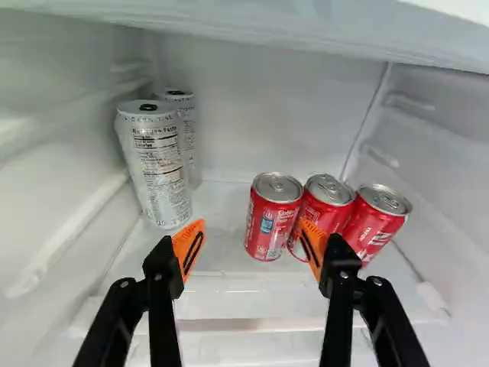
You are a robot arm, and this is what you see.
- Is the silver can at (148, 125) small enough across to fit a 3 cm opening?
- no
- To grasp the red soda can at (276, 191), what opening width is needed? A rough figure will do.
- 5 cm
